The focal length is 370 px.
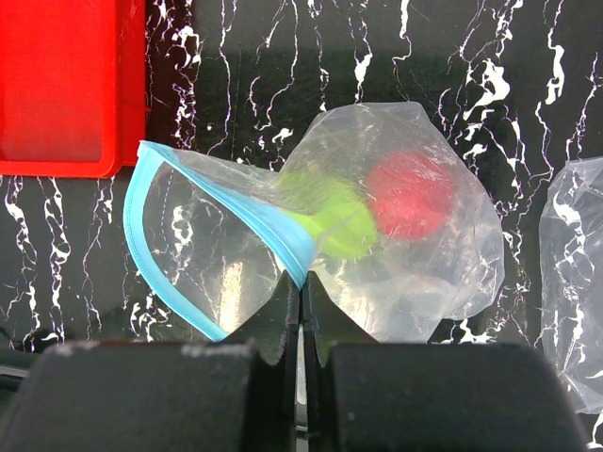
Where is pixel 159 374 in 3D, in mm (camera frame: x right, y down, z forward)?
(-13, 13, 33)

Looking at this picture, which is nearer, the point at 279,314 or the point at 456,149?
the point at 279,314

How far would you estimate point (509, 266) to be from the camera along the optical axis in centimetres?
35.6

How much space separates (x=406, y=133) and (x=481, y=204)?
101 millimetres

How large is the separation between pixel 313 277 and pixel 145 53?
375mm

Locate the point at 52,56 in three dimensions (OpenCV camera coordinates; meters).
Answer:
(-0.287, -0.196, 0.413)

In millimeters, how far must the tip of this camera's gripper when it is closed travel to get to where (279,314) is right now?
53

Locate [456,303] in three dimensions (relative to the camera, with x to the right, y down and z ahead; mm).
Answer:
(153, 74, 371)

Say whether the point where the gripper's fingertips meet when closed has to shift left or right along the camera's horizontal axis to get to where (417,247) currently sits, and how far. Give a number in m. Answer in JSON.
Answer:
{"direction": "right", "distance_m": 0.116}

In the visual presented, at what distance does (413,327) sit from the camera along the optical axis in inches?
14.86

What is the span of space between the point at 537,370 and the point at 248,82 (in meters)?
0.394

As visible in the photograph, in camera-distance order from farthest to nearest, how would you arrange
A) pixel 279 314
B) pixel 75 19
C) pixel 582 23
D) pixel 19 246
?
pixel 19 246, pixel 75 19, pixel 582 23, pixel 279 314

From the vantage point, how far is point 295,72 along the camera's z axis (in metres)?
0.373

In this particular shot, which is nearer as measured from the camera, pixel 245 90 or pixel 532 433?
pixel 532 433

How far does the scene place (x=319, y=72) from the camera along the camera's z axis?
0.369 metres

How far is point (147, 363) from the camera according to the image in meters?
0.033

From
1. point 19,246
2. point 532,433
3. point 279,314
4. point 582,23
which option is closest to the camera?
point 532,433

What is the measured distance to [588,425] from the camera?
1.171 ft

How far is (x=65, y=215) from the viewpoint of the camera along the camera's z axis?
0.429 meters

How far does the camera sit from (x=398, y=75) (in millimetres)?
357

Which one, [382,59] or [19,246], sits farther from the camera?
[19,246]

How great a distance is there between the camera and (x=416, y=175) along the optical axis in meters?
0.363

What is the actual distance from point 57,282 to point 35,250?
0.047 meters

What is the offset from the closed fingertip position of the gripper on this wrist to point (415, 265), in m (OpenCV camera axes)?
(0.113, 0.016, 0.226)

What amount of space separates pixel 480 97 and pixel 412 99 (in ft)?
0.206

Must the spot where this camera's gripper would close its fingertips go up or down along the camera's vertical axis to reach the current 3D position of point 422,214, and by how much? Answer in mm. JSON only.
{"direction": "up", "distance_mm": 35}

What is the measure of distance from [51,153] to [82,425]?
492 mm
